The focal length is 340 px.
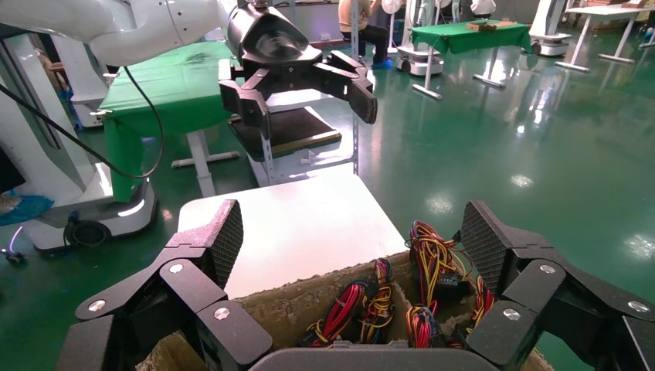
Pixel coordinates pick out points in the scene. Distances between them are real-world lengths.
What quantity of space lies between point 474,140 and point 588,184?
0.820 metres

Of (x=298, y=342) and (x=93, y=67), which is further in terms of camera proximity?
(x=93, y=67)

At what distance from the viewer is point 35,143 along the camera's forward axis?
4.638 feet

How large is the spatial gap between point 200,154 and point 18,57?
780 millimetres

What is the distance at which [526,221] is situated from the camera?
1837 mm

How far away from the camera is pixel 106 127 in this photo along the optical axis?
1213 mm

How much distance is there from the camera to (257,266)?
813mm

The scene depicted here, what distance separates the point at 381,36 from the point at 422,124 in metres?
2.085

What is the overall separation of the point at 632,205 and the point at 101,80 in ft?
12.551

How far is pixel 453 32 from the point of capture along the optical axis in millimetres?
3270

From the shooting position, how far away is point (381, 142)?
2.685 metres

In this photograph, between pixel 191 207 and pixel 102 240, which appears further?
pixel 102 240

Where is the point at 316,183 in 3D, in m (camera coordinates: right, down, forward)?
(-0.044, -0.019, 1.109)

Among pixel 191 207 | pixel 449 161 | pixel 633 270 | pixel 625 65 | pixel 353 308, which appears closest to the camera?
pixel 353 308

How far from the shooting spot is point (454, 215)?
1.904 metres

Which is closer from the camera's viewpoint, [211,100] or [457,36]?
[211,100]

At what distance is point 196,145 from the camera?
1.432m

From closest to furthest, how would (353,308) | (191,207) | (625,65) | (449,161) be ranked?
(353,308) → (191,207) → (449,161) → (625,65)

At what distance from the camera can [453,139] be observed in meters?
2.702

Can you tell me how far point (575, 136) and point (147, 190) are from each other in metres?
3.162

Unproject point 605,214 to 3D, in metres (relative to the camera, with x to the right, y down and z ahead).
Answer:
(1.544, 0.141, 1.870)

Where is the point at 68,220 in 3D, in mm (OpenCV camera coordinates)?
(-1286, 154, 1641)

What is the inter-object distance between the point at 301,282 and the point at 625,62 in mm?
5950
